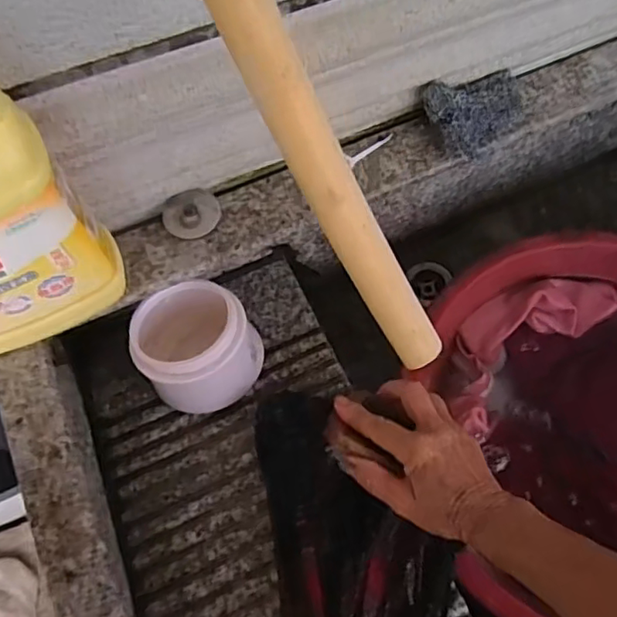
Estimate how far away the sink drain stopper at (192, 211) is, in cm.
49.6
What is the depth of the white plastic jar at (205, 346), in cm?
50.0
